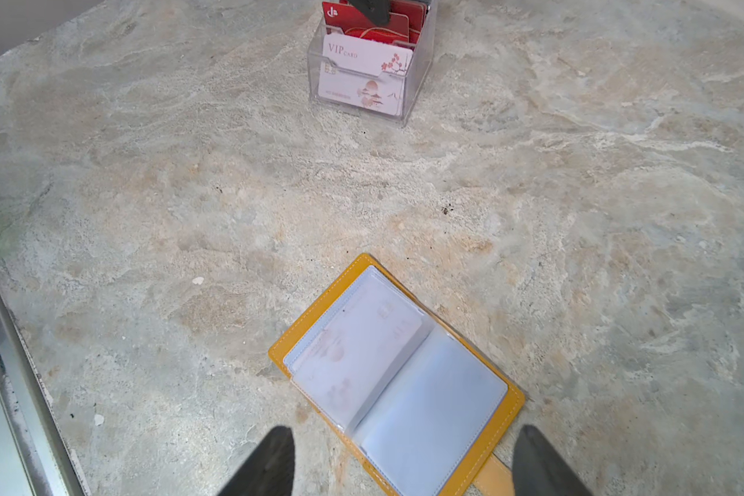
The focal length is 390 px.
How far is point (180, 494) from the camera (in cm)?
26.2
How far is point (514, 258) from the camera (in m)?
0.323
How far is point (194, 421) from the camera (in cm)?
28.2
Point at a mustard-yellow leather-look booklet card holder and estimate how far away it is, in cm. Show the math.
Location: (417, 403)
Edge pixels: (345, 445), (466, 341)
Span in the image = sqrt((466 - 345)^2 + (445 - 341)^2) = 160 px
Physical span: about 10.6 cm
Distance from the camera = focal length * physical span / span in the image = 390 * 10.6 / 160 = 25.8 cm
